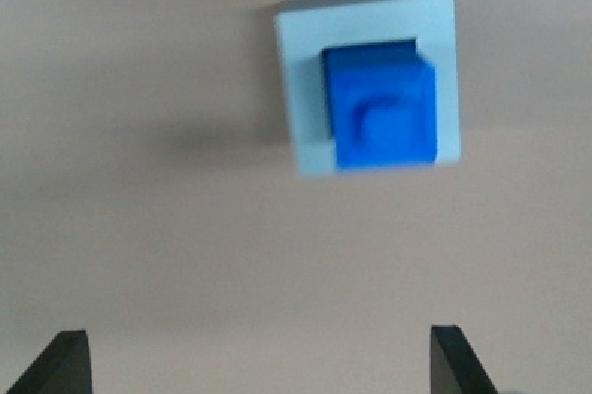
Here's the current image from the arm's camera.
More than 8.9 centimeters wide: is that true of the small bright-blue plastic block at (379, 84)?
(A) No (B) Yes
A
